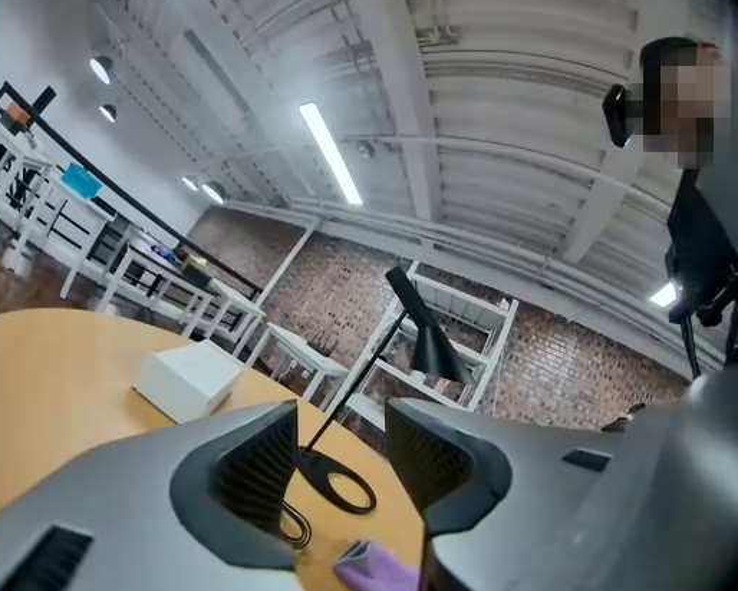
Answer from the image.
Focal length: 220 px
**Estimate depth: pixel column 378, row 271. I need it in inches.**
113.2 in or so.

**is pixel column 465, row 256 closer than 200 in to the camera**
yes

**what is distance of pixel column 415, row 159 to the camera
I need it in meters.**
Roughly 1.700 m from the viewpoint.

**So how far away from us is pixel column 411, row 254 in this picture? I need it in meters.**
About 2.813 m from the camera.

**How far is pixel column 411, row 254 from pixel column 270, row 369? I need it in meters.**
approx 2.463 m

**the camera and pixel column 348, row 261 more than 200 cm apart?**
yes

